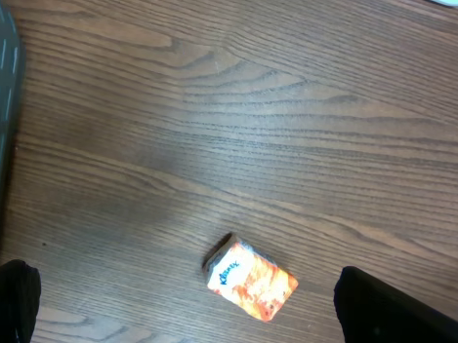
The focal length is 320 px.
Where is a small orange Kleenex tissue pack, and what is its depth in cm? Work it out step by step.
Pixel: (246, 279)
Opposite edges: (213, 255), (282, 304)
Span in the image = √((282 − 213)² + (304 − 255)²) = 85 px
Real span ≈ 8.0 cm
Depth = focal length × real span / span in the image = 320 × 8.0 / 85 = 30.1 cm
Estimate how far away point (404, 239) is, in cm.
32.6
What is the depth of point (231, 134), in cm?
30.4
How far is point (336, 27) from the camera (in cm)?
29.8
